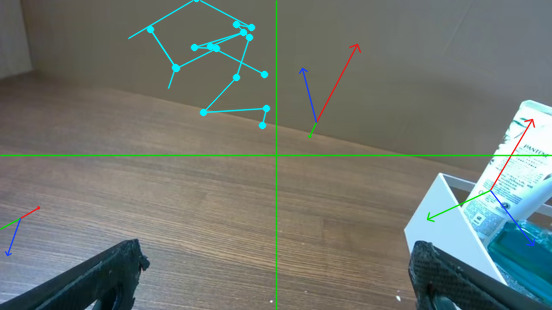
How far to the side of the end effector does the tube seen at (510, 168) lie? Approximately 25.1 centimetres to the right.
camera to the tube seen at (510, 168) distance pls The tube seen at (510, 168) sits about 29.5 centimetres away.
